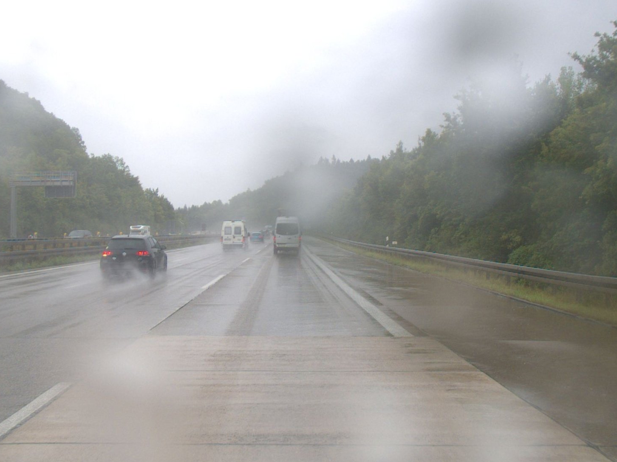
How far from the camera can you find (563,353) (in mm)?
8919

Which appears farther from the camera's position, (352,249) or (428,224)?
(352,249)

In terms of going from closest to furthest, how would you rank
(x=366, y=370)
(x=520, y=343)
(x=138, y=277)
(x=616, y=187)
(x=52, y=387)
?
(x=52, y=387) → (x=366, y=370) → (x=520, y=343) → (x=138, y=277) → (x=616, y=187)

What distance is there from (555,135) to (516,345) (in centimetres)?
1930

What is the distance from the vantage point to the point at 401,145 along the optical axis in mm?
77999

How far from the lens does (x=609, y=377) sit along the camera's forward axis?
7.29 meters

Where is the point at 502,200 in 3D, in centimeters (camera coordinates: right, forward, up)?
(896, 3193, 133)

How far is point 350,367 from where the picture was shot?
7.67 meters

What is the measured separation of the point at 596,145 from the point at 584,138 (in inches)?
44.3

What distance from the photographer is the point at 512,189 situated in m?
30.6

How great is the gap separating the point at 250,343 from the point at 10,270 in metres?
20.3

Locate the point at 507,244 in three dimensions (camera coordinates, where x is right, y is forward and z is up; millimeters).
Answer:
(8987, 31246, -558)

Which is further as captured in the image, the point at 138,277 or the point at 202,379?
the point at 138,277

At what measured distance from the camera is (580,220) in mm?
23096

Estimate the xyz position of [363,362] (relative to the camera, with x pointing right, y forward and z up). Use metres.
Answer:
(0.64, 8.10, -1.47)

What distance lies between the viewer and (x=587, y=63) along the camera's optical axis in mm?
17358

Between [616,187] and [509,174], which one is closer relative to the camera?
[616,187]

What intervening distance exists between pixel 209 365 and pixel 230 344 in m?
1.40

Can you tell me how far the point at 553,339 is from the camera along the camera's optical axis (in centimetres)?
995

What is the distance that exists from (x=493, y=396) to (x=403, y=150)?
72973 millimetres

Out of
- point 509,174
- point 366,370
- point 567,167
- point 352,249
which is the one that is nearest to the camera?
point 366,370

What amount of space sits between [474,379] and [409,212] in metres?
50.1

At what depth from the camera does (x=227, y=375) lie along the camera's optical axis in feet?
24.1
